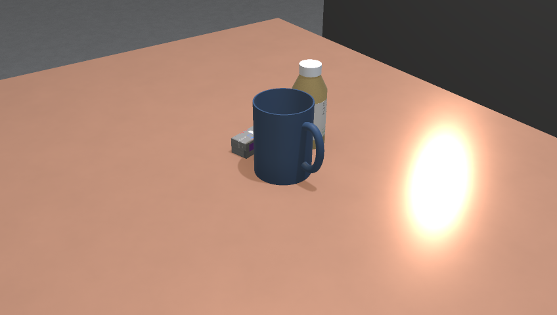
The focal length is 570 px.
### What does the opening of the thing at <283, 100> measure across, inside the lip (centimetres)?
7.3 cm.

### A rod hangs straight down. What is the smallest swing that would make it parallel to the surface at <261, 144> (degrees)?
0°.

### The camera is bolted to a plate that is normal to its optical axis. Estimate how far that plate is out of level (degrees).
59°.

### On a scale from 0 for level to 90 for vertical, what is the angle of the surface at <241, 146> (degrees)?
89°.

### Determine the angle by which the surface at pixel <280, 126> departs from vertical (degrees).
0°.

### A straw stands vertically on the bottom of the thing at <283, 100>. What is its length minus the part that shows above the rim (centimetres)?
9.2 cm.

